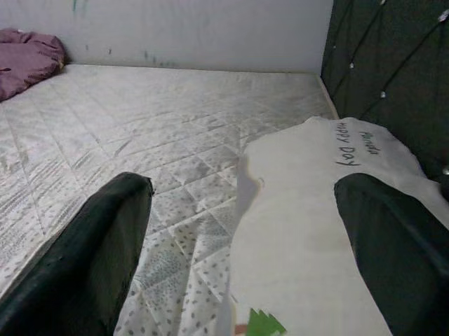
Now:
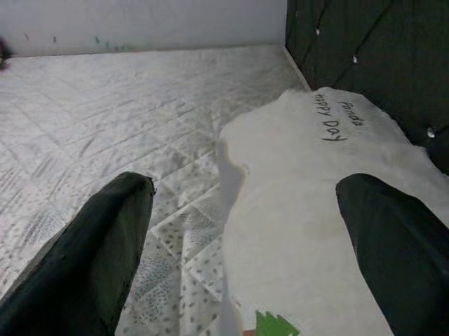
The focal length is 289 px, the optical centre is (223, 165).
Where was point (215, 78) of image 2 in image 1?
[249, 99]
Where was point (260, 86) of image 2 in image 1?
[290, 111]
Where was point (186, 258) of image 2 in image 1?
[196, 259]
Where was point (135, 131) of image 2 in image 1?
[167, 139]
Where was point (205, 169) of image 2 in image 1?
[226, 181]
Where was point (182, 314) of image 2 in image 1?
[184, 309]
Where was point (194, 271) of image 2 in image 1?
[202, 272]
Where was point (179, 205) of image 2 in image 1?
[197, 210]
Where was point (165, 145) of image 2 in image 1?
[192, 154]
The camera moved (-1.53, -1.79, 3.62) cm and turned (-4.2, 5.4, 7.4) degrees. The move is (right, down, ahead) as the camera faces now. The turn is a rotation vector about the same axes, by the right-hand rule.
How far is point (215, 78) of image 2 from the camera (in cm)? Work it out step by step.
Match in image 1: (249, 99)
Lens distortion: small
With the camera's turn undone = (249, 99) rotated by (4.2, -5.4, -7.4) degrees = (212, 75)
Shift in x = 212 − 215 = -3 px, too small to triangulate
Estimated depth ≈ 102.7 cm
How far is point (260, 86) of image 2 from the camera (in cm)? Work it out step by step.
Match in image 1: (290, 111)
Lens distortion: small
With the camera's turn undone = (290, 111) rotated by (4.2, -5.4, -7.4) degrees = (254, 83)
Shift in x = 254 − 260 = -6 px, too small to triangulate
Estimated depth ≈ 95.6 cm
